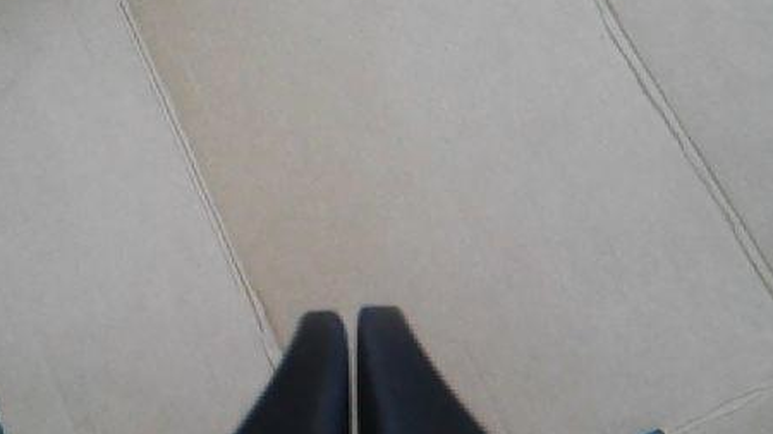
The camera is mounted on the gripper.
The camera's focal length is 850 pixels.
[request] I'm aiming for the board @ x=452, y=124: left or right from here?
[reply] Right.
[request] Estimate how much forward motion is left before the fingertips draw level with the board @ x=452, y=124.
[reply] 22.2 centimeters.
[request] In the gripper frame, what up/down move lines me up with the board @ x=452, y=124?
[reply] 4.0 centimeters down.
